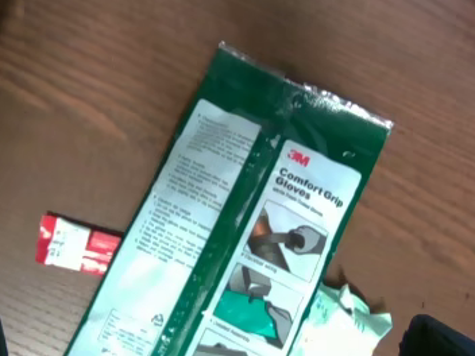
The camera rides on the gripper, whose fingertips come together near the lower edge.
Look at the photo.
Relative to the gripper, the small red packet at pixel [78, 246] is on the left.
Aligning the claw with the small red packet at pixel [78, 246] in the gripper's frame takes 8.6 centimetres left and 10.3 centimetres down.
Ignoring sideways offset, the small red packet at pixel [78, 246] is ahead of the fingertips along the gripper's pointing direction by 18.8 centimetres.
